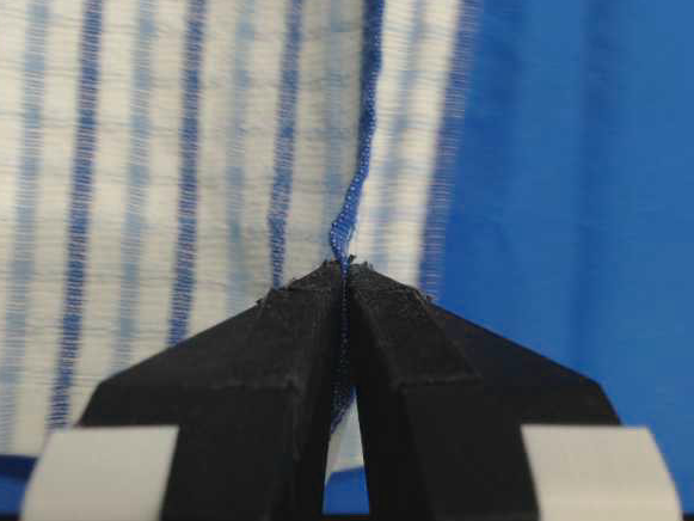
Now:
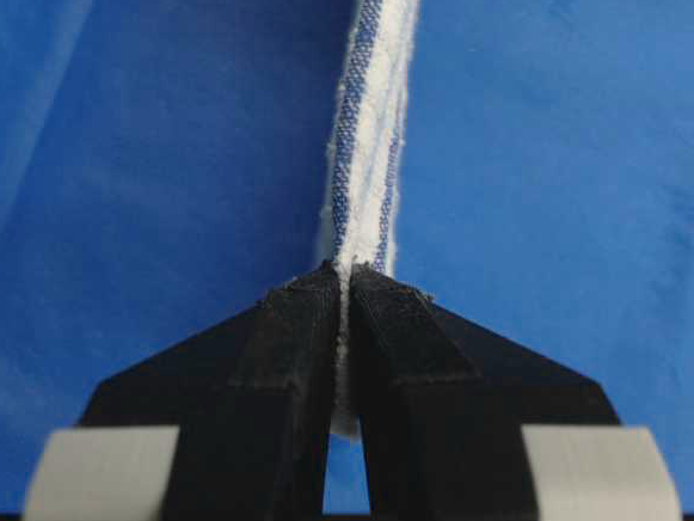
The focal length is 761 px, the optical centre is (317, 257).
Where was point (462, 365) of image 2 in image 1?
on the gripper
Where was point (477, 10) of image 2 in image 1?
out of view
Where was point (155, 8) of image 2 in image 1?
out of view
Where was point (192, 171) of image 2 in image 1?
out of view
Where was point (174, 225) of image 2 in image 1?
out of view
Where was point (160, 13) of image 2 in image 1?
out of view
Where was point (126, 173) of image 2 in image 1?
out of view
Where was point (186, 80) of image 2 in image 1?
out of view
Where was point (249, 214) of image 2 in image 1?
out of view
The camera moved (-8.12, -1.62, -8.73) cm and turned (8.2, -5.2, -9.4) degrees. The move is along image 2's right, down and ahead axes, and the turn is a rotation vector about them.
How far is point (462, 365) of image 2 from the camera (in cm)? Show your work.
Match in image 1: it moves with the camera, so can't triangulate
Estimated depth ~ 8.9 cm
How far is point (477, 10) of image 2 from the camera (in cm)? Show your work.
Match in image 1: out of view, so can't triangulate
Estimated depth ~ 31.4 cm
